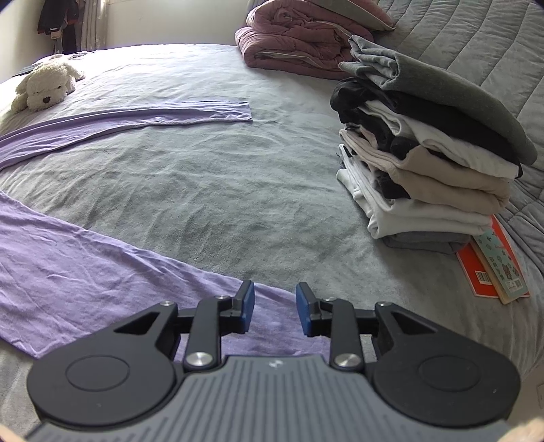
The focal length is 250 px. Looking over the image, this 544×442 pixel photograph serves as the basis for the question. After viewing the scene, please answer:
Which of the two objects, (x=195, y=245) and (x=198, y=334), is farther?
(x=195, y=245)

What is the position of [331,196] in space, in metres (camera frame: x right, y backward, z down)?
(0.068, -0.293, -0.035)

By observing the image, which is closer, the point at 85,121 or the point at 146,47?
the point at 85,121

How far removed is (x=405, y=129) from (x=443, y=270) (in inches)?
6.66

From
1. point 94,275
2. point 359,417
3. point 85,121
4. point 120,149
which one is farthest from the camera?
point 85,121

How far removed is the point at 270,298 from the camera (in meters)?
0.18

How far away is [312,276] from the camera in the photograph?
21.1cm

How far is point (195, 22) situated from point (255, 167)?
2.39 m

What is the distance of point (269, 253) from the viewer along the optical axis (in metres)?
0.22

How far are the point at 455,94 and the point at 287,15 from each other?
0.85 m

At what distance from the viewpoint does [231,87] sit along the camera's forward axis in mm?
533

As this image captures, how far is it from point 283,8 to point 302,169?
2.573 ft

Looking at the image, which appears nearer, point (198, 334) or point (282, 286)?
point (198, 334)

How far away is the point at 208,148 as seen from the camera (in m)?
0.32

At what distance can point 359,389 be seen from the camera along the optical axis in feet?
0.15

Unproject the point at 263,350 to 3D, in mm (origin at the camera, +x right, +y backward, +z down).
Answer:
(-7, -153, 82)

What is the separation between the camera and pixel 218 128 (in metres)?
0.37

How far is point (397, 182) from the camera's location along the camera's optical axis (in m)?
0.19

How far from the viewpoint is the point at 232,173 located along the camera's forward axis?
0.952ft

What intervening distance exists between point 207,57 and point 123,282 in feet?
3.14

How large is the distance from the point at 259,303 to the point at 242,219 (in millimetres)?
89

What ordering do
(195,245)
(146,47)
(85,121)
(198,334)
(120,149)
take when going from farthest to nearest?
(146,47)
(85,121)
(120,149)
(195,245)
(198,334)

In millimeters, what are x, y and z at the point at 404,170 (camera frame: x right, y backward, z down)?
(111, -192, -47)
